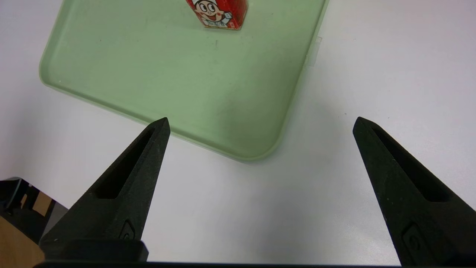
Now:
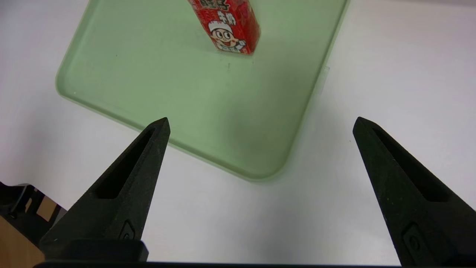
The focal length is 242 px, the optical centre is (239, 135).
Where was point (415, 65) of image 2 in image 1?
[413, 28]
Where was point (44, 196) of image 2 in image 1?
[39, 192]
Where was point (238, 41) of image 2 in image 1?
[223, 14]
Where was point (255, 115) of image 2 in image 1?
[245, 92]
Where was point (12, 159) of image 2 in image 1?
[1, 153]
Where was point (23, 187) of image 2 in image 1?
[17, 183]
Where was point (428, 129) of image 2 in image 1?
[428, 95]
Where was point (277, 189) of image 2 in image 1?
[271, 168]
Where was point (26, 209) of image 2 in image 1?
[22, 205]
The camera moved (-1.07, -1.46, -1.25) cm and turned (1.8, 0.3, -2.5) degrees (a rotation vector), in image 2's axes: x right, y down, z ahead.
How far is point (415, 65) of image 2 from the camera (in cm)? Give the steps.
Same point in image 1: (413, 28)
Lens distortion: small
Corrected for the turn = (413, 28) rotated by (-1.8, -0.3, 2.5) degrees = (413, 45)
Shift in y = 45 - 65 = -20 px
Pixels from centre = 45 - 135 = -90 px
Depth = (focal length · move down - pixels from centre · move ahead) / shift = (242 · (-1.46) - (-90) · (-1.25)) / (-20) = (-353.32 - 112.5) / (-20) = -465.82 / (-20) = 23.3 cm
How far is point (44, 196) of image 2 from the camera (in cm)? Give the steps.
Same point in image 1: (39, 192)
Lens distortion: small
Corrected for the turn = (39, 192) rotated by (-1.8, -0.3, 2.5) degrees = (33, 191)
Shift in x = 33 - 44 = -11 px
Pixels from centre = 33 - 239 = -206 px
Depth = (focal length · move right - pixels from centre · move ahead) / shift = (242 · (-1.07) - (-206) · (-1.25)) / (-11) = (-258.94 - 257.5) / (-11) = -516.44 / (-11) = 46.9 cm
